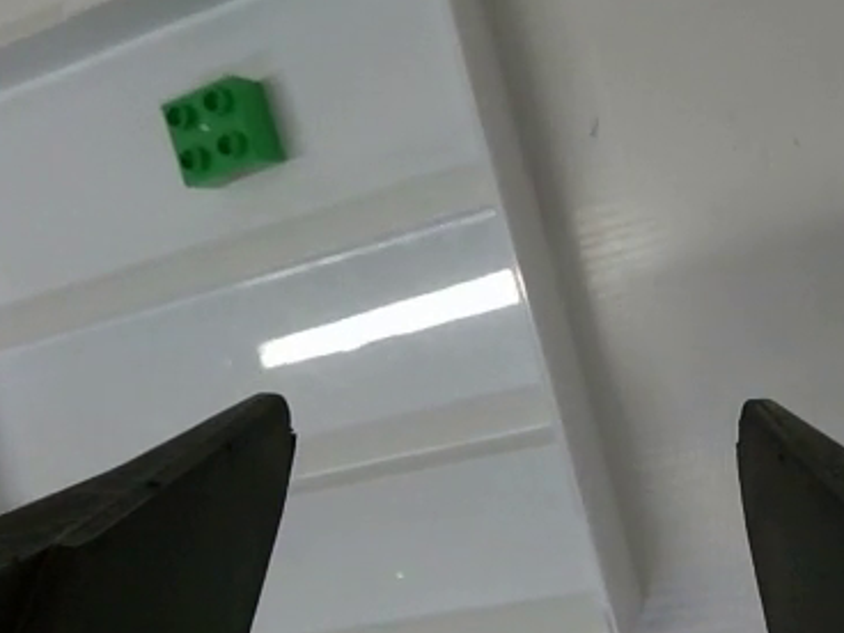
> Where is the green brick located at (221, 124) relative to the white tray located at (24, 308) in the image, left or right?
right
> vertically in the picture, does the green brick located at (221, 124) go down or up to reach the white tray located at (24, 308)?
down
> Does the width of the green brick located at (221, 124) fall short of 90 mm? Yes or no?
yes
